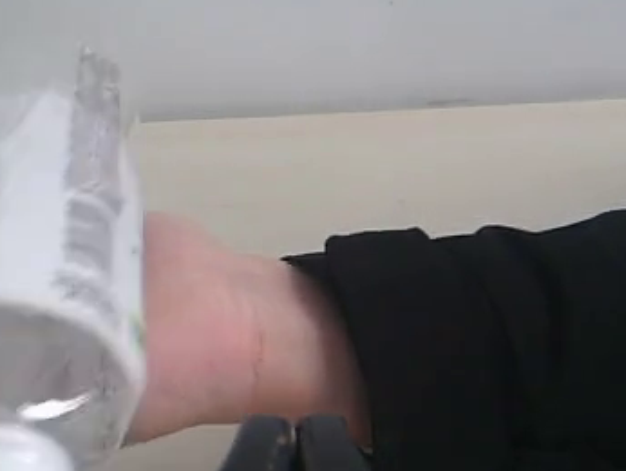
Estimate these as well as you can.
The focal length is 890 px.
Tell me if the spot at (315, 223) is beyond 1100 mm from the camera. -> no
Tell me if the black sleeve at pixel (581, 361) is beyond 200 mm from the camera. -> yes
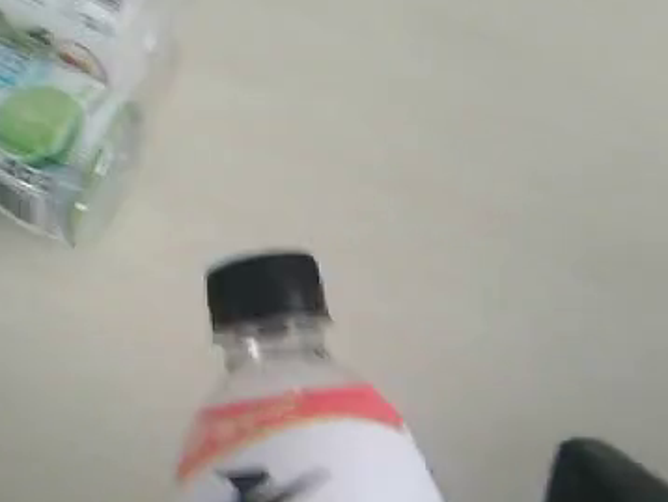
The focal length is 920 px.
Tell me if the spot at (471, 495) is beyond 200 mm from the camera. -> yes
Tell me if the spot at (181, 0) is beyond 300 mm from the camera. -> yes
